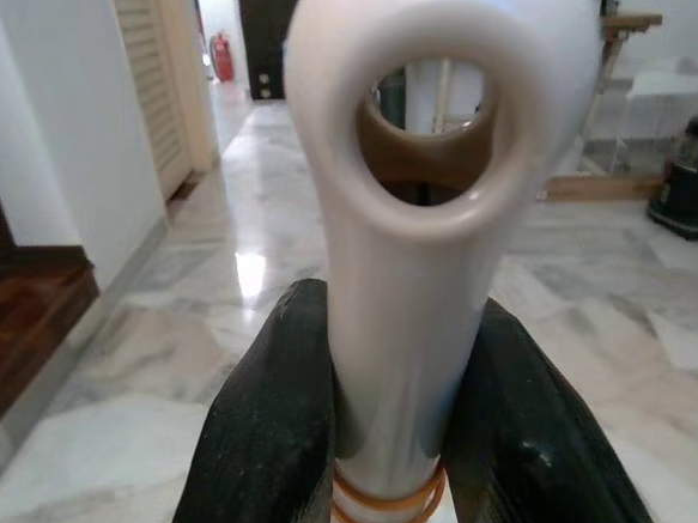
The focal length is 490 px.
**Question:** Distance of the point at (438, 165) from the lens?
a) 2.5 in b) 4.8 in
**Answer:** a

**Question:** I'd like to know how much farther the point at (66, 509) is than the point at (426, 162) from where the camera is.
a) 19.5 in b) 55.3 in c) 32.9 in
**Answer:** c

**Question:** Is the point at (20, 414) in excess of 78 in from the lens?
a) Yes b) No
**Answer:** b

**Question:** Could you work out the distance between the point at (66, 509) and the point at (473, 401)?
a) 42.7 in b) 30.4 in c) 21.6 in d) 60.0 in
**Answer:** a

